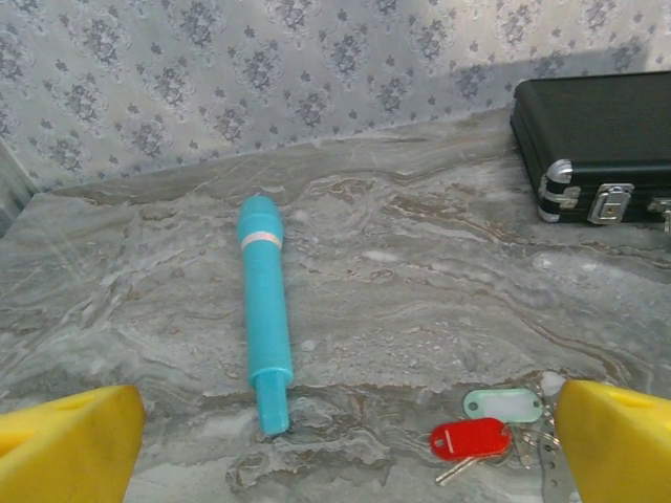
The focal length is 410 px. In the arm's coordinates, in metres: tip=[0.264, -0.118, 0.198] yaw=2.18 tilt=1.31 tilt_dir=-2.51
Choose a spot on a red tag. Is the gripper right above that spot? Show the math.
Red tag: at (469, 438)
Where the gripper would land: below the picture
Gap right in the picture ≈ 0.061 m
Gap up in the picture ≈ 0.072 m
Picture right, in the arm's axes = (cos(yaw), sin(yaw)) = (cos(2.18), sin(2.18)) = (-0.572, 0.820)
Picture up, in the arm's axes = (-sin(yaw), cos(yaw)) = (-0.820, -0.572)
Move = gap right * picture right + gap up * picture up = 0.061 * (-0.572, 0.820) + 0.072 * (-0.820, -0.572) = (-0.094, 0.009) m
Target = tip + move = (0.264, -0.118) + (-0.094, 0.009) = (0.170, -0.109) m
Distance to move = sqrt((-0.094)^2 + 0.009^2) = 0.094 m
Lined up (within 0.02 m)? 0.094 >= 0.02, so no
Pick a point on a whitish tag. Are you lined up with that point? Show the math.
Whitish tag: at (501, 403)
Where the gripper would land: below the picture
Gap right in the picture ≈ 0.088 m
Gap up in the picture ≈ 0.095 m
Picture right, in the arm's axes = (cos(yaw), sin(yaw)) = (cos(2.18), sin(2.18)) = (-0.572, 0.820)
Picture up, in the arm's axes = (-sin(yaw), cos(yaw)) = (-0.820, -0.572)
Move = gap right * picture right + gap up * picture up = 0.088 * (-0.572, 0.820) + 0.095 * (-0.820, -0.572) = (-0.128, 0.018) m
Target = tip + move = (0.264, -0.118) + (-0.128, 0.018) = (0.136, -0.100) m
Distance to move = sqrt((-0.128)^2 + 0.018^2) = 0.129 m
Lined up (within 0.02 m)? 0.129 >= 0.02, so no
